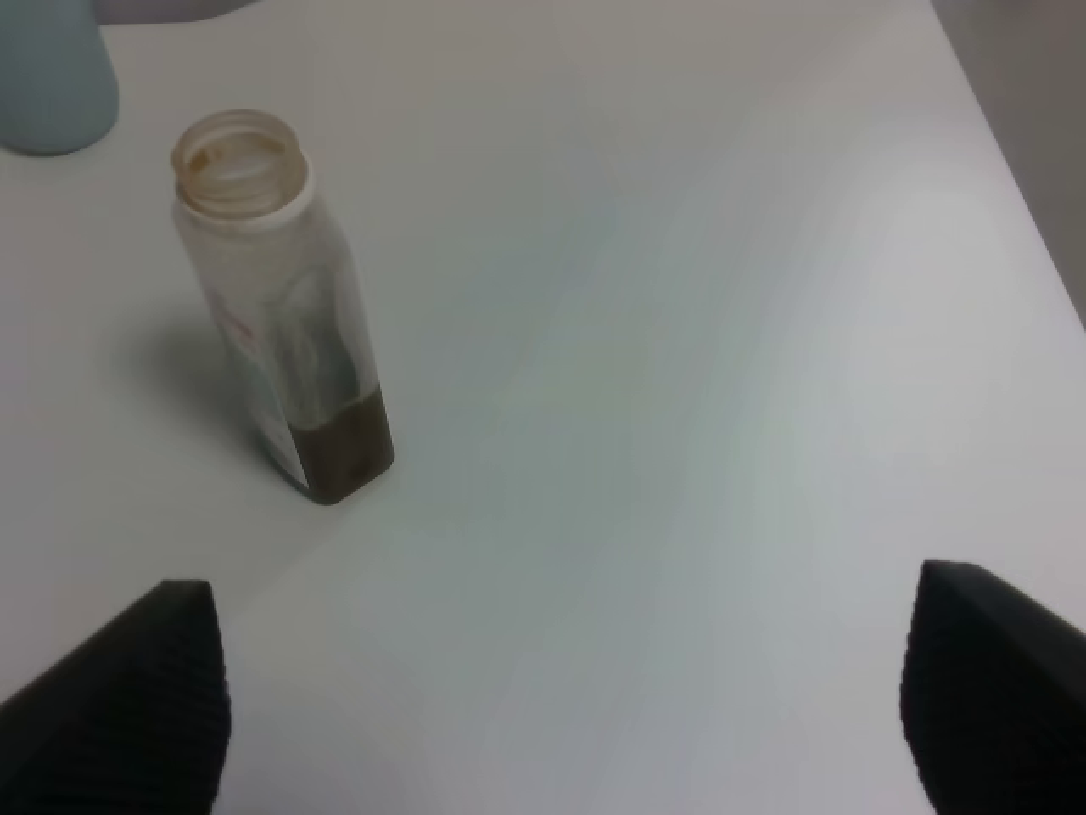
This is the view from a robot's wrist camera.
Question: More than 3.5 cm wide: is that true of the bottle? Answer in JSON.
Answer: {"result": true}

